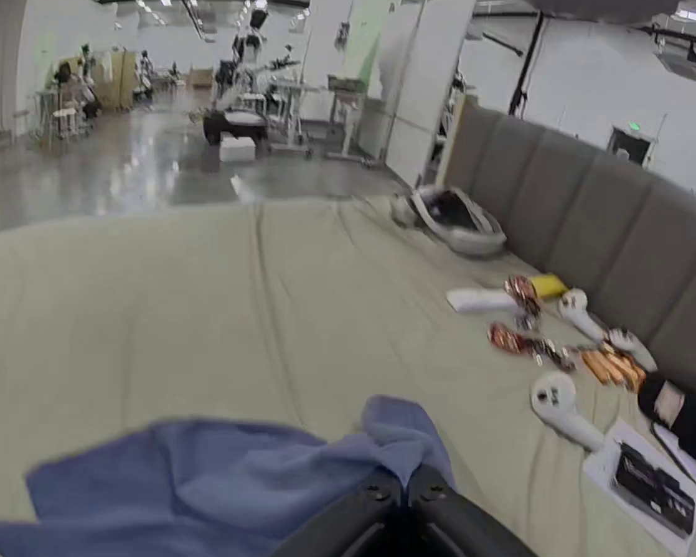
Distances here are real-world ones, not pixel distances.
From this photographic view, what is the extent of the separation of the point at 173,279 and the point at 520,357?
597 millimetres

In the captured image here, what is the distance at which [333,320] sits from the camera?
1.758 ft

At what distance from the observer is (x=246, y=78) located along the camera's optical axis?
3.46 metres

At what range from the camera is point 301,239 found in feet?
2.50

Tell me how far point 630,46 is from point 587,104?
1.75m

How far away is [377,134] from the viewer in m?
3.69

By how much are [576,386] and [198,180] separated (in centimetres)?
287.2

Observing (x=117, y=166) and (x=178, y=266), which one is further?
(x=117, y=166)

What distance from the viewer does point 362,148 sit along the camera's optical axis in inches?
162.58

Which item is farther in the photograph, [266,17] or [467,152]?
[266,17]

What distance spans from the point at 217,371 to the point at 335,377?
149 mm

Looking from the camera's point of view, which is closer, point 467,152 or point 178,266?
point 178,266

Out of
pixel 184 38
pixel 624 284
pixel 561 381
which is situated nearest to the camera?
pixel 561 381

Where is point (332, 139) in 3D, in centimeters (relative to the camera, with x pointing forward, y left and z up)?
(454.5, 24.5, 186.4)

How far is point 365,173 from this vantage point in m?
3.38

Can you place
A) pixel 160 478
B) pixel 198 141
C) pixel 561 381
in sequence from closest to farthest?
pixel 160 478 < pixel 561 381 < pixel 198 141

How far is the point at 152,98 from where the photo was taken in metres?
5.51

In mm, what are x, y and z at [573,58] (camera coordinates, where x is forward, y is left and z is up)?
(5892, -4730, 5165)

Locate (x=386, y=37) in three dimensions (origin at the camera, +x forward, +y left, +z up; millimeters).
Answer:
(3399, -322, 2712)

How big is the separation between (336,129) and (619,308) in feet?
16.27

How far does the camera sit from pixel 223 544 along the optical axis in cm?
23.7

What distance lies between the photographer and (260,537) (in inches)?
9.74

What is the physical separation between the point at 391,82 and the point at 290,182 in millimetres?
1591
